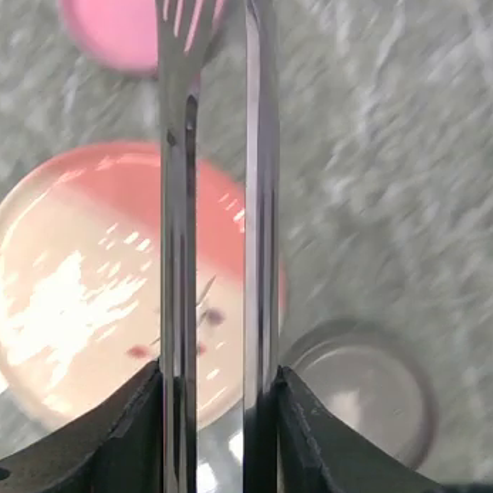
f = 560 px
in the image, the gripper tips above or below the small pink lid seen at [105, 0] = below
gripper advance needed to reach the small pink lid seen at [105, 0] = 326 millimeters
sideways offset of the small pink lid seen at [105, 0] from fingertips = 94 millimeters to the left
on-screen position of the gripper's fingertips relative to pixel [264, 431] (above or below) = above
